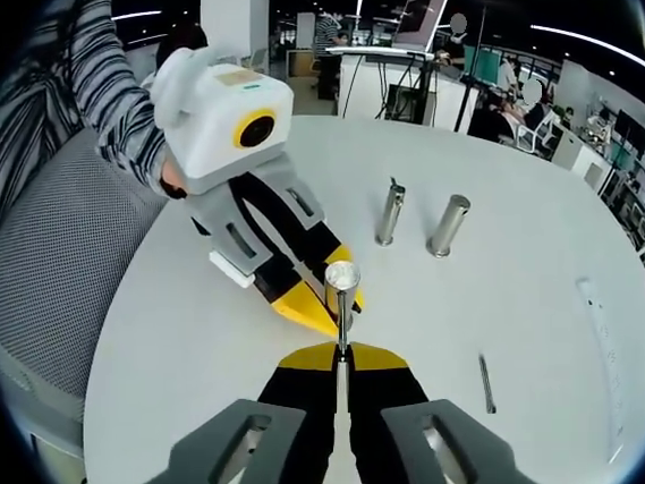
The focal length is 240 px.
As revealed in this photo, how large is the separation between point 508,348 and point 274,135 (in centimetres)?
25.1

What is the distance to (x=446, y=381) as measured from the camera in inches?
5.49

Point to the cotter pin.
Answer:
[340,325]

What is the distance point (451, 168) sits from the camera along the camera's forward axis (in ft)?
1.15

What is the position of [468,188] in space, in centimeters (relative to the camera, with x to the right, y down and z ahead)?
(22.1, -8.0, 31.0)

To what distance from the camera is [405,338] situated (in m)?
0.17

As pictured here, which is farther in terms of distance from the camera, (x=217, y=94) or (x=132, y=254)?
(x=132, y=254)

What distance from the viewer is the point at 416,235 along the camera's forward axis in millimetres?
240

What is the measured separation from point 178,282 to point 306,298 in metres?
0.14

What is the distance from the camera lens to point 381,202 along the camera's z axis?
276 millimetres

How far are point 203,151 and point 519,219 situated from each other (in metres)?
0.39

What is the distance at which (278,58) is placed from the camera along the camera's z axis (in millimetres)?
3809

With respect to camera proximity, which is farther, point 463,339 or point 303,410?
point 463,339

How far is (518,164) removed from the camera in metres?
0.41

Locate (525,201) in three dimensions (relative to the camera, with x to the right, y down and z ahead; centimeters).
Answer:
(35.2, -6.9, 30.3)

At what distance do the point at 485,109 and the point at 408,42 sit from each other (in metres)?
1.89

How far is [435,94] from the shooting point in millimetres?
1533

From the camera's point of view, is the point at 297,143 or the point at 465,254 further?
the point at 297,143
